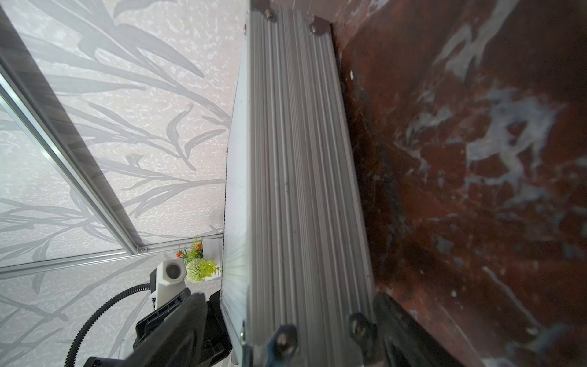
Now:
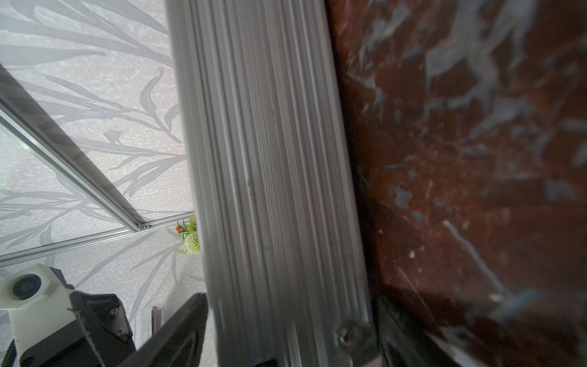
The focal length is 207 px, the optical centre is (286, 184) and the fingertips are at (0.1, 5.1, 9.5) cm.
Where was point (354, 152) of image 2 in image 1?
[396, 203]
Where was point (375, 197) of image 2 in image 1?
[417, 242]
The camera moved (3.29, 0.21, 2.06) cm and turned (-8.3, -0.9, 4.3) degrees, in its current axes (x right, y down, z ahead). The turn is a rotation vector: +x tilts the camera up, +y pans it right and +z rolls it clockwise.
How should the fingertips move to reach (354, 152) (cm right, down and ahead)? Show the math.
Match in image 1: (396, 203)
Lens distortion: small
Corrected for the turn = (396, 203) rotated by (8.3, 0.9, -4.3) degrees = (400, 165)
Parallax in x = 400 - 354 = 46 px
Pixels from centre = 400 - 286 = 114 px
Depth = (focal length * move right - pixels from centre * move ahead) / parallax = (207 * 3.29 - 114 * 2.06) / 46 = (681.03 - 234.84) / 46 = 446.19 / 46 = 9.7 cm
Right of the camera = (x - centre x) * depth / focal length = (354 - 286) * 9.7 / 207 = 3.2 cm
Down from the camera = (y - centre y) * depth / focal length = (152 - 184) * 9.7 / 207 = -1.5 cm
From the fingertips = (right, down, depth) - fingertips = (3.2, -1.5, 9.7) - (0.1, 5.1, 9.5) = (3.1, -6.6, 0.2) cm
Would closing now pinch that exact spot? no
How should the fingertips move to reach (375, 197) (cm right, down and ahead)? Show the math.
Match in image 1: (417, 242)
Lens distortion: small
Corrected for the turn = (417, 242) rotated by (8.3, 0.9, -4.3) degrees = (421, 201)
Parallax in x = 421 - 375 = 46 px
Pixels from centre = 421 - 286 = 135 px
Depth = (focal length * move right - pixels from centre * move ahead) / parallax = (207 * 3.29 - 135 * 2.06) / 46 = (681.03 - 278.1) / 46 = 402.93 / 46 = 8.8 cm
Right of the camera = (x - centre x) * depth / focal length = (375 - 286) * 8.8 / 207 = 3.8 cm
Down from the camera = (y - centre y) * depth / focal length = (197 - 184) * 8.8 / 207 = 0.6 cm
From the fingertips = (right, down, depth) - fingertips = (3.8, 0.6, 8.8) - (0.1, 5.1, 9.5) = (3.7, -4.5, -0.7) cm
Would closing now pinch that exact spot? no
